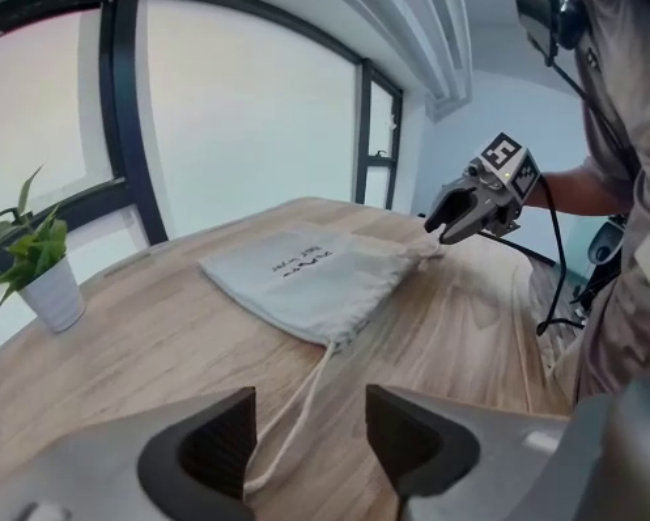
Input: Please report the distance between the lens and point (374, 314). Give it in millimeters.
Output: 217 mm from the camera.
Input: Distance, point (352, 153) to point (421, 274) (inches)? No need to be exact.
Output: They're about 65 in apart.
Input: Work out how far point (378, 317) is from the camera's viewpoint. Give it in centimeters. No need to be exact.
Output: Roughly 21 cm.
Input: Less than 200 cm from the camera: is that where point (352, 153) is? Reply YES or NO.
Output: YES
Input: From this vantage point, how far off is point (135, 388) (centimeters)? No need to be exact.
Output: Roughly 11 cm from the viewpoint.
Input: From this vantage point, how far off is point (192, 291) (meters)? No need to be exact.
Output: The depth is 0.24 m.
